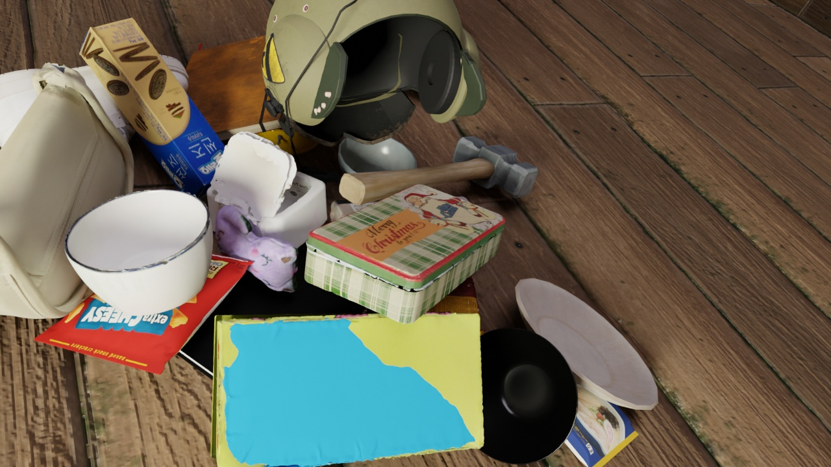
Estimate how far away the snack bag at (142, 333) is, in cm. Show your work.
Edge pixels: (35, 340), (247, 269)
Real span ≈ 20.5 cm
Span in pixels = √((247 − 35)² + (340 − 269)²) = 224 px
Focal length ≈ 600 px
Depth = focal length × real span ÷ span in pixels = 600 × 20.5 ÷ 224 = 54.9 cm
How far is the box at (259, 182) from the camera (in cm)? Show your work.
Edge pixels: (214, 173), (327, 216)
Real span ≈ 13.0 cm
Span in pixels = √((327 − 214)² + (216 − 173)²) = 121 px
Depth = focal length × real span ÷ span in pixels = 600 × 13.0 ÷ 121 = 64.5 cm
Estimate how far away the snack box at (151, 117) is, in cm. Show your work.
Edge pixels: (91, 27), (206, 189)
Real span ≈ 22.4 cm
Span in pixels = √((206 − 91)² + (189 − 27)²) = 199 px
Depth = focal length × real span ÷ span in pixels = 600 × 22.4 ÷ 199 = 67.5 cm
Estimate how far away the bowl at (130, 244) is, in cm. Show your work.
Edge pixels: (65, 248), (212, 248)
Real span ≈ 12.7 cm
Span in pixels = 212 − 65 = 147 px
Depth = focal length × real span ÷ span in pixels = 600 × 12.7 ÷ 147 = 51.8 cm
